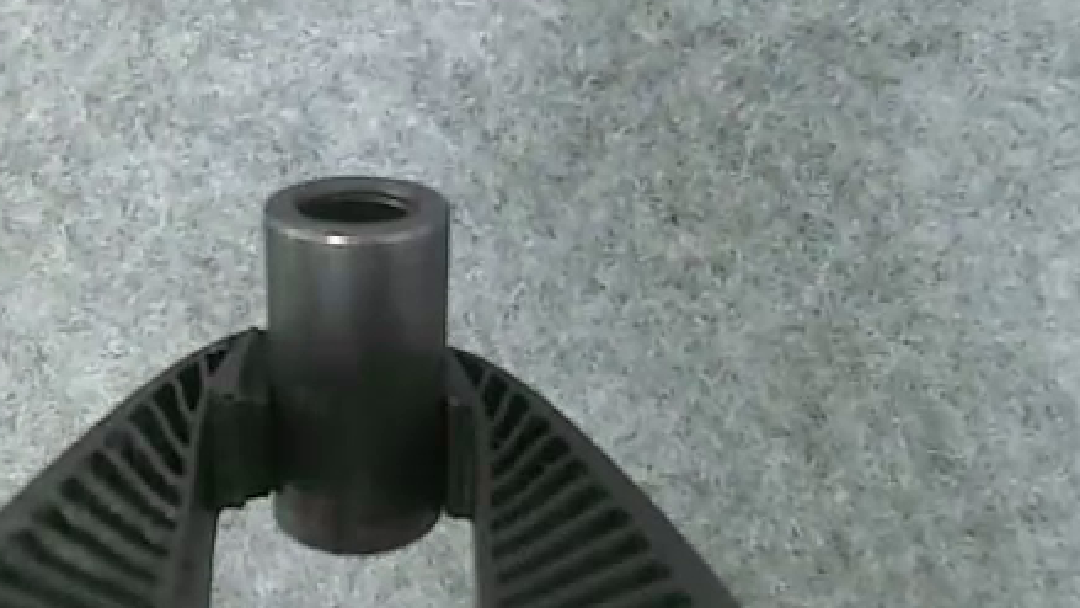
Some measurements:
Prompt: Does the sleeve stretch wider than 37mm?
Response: No.

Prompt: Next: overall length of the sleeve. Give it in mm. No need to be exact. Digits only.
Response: 42

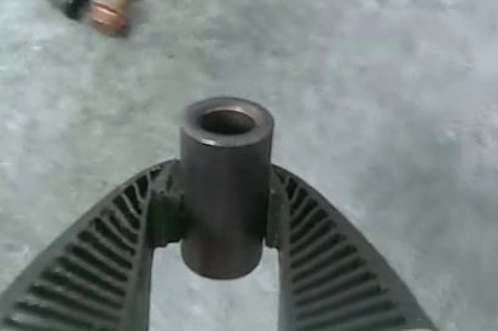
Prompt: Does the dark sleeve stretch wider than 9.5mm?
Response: Yes.

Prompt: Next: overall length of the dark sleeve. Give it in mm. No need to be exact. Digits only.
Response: 41

